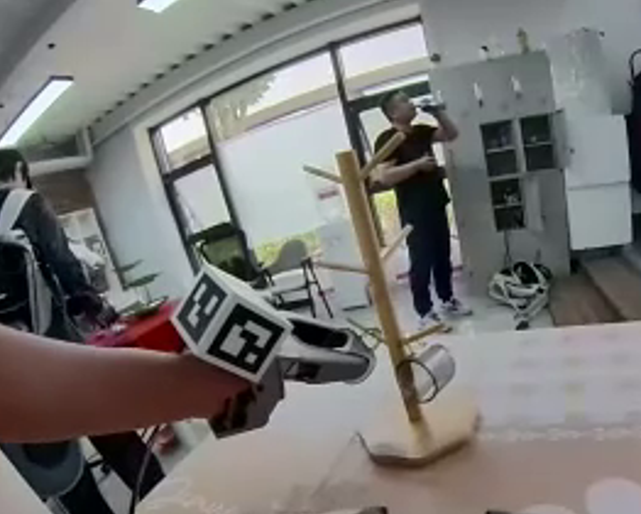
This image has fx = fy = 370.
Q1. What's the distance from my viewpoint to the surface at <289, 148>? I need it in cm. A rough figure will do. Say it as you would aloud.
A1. four hundred nineteen centimetres

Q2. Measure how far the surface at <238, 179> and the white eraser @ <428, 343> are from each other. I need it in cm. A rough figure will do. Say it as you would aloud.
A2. no white eraser visible

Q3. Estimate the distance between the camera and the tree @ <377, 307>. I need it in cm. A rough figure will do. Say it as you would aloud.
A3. forty centimetres

